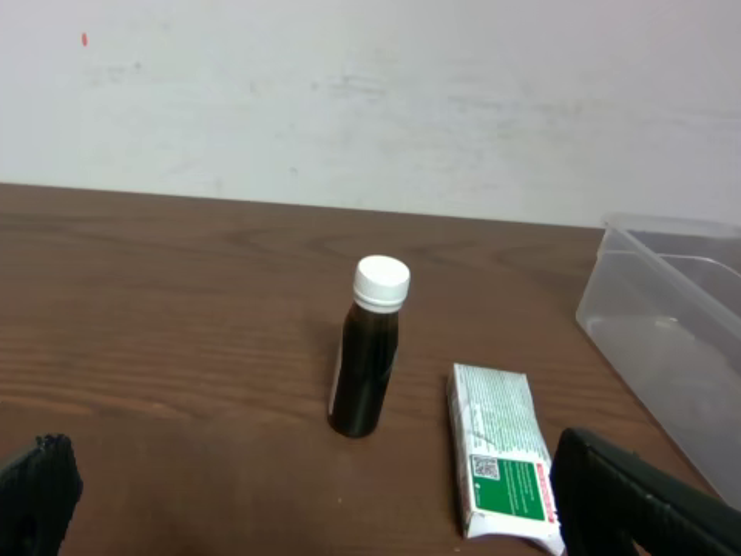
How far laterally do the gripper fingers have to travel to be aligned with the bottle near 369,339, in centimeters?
3.7 to the right
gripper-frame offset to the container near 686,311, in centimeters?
25.3 to the right; 9.1 down; 21.5 forward
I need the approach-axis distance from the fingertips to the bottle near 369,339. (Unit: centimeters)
16.7
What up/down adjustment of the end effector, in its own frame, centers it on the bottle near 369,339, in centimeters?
8.1 down
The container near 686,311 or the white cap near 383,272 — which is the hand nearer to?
white cap
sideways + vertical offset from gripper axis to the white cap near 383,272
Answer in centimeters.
4.3 to the right; 4.4 down
